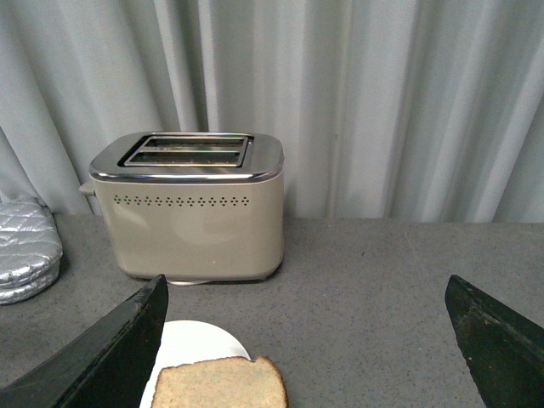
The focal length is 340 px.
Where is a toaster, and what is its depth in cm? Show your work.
Position in the image: (191, 201)
Endpoints: (100, 207), (282, 207)
Span in pixels = 282 - 100 = 182 px
True span ≈ 23.5 cm
Distance from the camera = focal length · true span / span in pixels = 340 · 23.5 / 182 = 43.9 cm
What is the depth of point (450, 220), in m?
0.67
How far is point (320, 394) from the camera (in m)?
0.36
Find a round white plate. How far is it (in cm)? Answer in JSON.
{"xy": [189, 342], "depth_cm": 40.8}
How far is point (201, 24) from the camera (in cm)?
50.0
